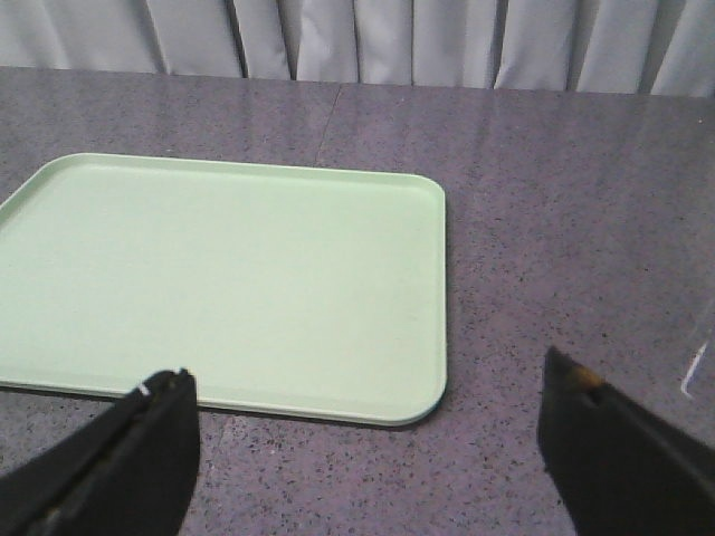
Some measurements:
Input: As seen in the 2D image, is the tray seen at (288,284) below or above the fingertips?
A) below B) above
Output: B) above
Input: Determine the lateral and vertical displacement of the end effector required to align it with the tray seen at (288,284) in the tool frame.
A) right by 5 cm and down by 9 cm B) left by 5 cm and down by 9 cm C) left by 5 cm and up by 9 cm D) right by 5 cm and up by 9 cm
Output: B) left by 5 cm and down by 9 cm
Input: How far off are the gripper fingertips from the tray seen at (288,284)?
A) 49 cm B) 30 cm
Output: B) 30 cm
